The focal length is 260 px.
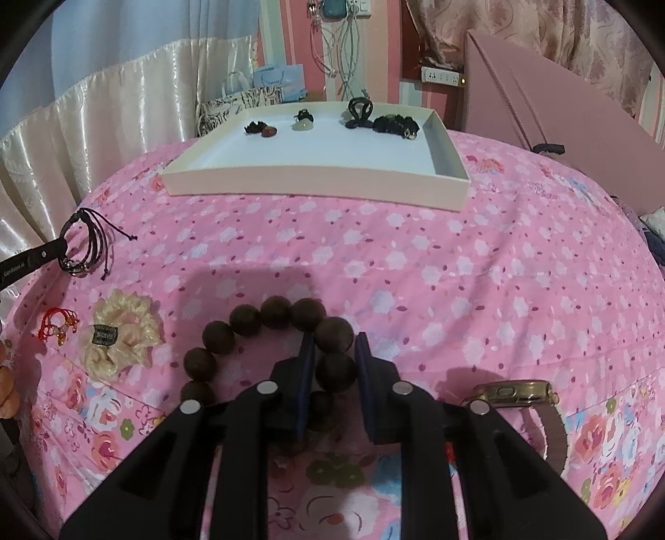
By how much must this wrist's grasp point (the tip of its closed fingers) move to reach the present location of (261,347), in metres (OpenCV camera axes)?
(-0.042, 0.006, 0.009)

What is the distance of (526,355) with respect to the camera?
120mm

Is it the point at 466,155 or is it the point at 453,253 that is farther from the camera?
the point at 466,155

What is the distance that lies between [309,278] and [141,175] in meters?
0.356

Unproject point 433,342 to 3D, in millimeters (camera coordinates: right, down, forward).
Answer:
(56, 40, 133)

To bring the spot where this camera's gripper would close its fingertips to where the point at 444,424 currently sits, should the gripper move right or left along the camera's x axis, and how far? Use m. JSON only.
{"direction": "right", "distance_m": 0.031}

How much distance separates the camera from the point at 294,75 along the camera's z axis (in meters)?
0.750

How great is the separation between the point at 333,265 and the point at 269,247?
0.173ft

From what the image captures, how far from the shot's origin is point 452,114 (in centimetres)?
81.2

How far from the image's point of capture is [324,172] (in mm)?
207

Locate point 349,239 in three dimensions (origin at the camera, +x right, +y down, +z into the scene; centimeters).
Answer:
(1.2, -2.5, 19.1)

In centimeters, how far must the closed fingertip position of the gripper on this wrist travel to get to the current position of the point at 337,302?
3.2

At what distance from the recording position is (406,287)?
0.524ft

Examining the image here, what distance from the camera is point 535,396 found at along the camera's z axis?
7.7 cm

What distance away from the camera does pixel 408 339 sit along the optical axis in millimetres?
136

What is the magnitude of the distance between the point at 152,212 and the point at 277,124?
0.257m

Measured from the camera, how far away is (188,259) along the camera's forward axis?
0.188 meters

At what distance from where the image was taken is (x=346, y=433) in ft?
0.346

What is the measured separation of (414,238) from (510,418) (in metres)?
0.144

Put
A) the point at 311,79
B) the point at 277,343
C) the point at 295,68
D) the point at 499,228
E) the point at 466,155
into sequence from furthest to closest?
the point at 311,79 > the point at 295,68 > the point at 466,155 > the point at 499,228 > the point at 277,343

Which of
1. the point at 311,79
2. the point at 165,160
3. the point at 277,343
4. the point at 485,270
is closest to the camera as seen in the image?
the point at 277,343

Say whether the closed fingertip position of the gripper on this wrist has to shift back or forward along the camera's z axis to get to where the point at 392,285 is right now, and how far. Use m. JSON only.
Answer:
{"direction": "forward", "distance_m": 0.033}

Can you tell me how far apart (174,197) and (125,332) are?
188 millimetres

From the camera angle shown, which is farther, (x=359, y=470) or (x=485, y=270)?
(x=485, y=270)

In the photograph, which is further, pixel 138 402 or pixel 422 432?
pixel 138 402

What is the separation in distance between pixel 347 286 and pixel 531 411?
142 mm

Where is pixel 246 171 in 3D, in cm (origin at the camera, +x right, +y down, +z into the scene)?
(-8.2, -9.5, 22.0)
